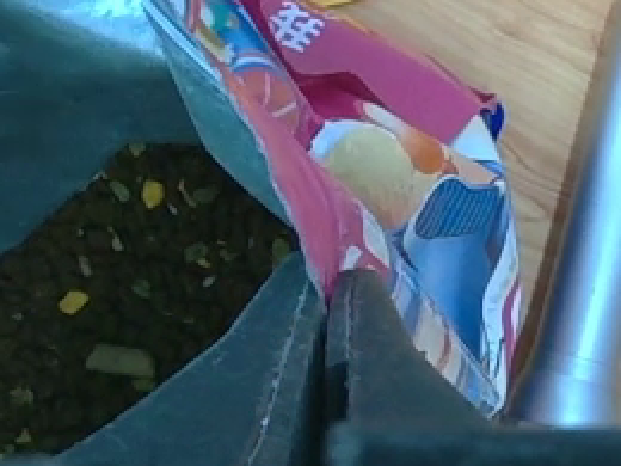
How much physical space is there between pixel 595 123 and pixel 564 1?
0.200 feet

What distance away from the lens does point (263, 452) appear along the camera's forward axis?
8.3 cm

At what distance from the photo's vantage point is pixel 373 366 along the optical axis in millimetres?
103

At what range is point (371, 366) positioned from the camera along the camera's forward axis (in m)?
0.103

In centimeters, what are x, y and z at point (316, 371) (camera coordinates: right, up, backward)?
(0.1, -1.4, -10.9)

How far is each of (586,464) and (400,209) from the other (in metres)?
0.151

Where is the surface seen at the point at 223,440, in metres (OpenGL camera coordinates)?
(-0.007, -0.017, -0.085)

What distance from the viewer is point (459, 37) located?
44.7 cm

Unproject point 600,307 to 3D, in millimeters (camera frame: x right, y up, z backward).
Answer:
(117, -29, -408)

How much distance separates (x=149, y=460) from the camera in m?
0.082

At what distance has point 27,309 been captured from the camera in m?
0.357

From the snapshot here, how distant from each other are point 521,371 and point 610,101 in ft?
0.387

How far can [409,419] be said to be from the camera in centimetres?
8.9

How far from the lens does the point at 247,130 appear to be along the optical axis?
0.482 ft

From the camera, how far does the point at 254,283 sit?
1.169 ft
